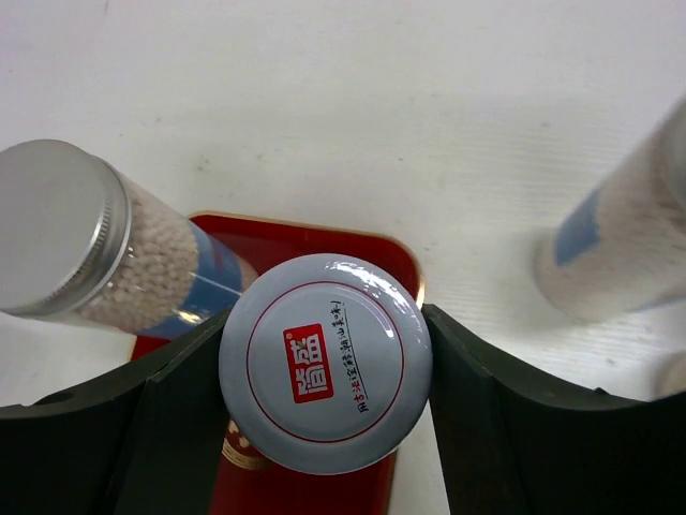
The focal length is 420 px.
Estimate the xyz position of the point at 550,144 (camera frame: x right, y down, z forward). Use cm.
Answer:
(13.3, -7.5, 27.0)

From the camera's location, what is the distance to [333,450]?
0.376 feet

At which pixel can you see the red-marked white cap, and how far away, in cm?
(325,362), 11.9 cm

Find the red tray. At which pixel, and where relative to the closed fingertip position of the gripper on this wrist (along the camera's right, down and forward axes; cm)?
[281, 238], offset (-3.6, -3.4, 12.3)

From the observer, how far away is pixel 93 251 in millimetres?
126

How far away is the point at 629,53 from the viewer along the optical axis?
27.9 cm

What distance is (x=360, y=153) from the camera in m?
0.289

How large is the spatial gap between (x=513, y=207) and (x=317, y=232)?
0.405ft

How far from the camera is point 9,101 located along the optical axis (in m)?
0.352

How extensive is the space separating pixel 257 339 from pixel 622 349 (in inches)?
8.39

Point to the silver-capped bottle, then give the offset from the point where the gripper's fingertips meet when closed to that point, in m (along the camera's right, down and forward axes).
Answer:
(58,227), offset (-0.083, -0.029, -0.021)

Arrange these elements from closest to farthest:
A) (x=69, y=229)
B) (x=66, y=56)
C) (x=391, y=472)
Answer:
(x=69, y=229)
(x=391, y=472)
(x=66, y=56)

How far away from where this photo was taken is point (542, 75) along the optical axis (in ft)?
0.932

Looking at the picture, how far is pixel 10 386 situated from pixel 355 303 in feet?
0.953

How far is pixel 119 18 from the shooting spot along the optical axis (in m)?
0.359

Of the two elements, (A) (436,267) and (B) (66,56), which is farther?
(B) (66,56)

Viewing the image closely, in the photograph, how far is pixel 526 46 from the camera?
11.50 inches

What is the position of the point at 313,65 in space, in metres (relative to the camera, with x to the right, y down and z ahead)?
(-0.024, -0.146, 0.315)

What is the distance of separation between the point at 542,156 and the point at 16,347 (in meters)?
0.378

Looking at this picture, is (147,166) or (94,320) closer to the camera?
(94,320)
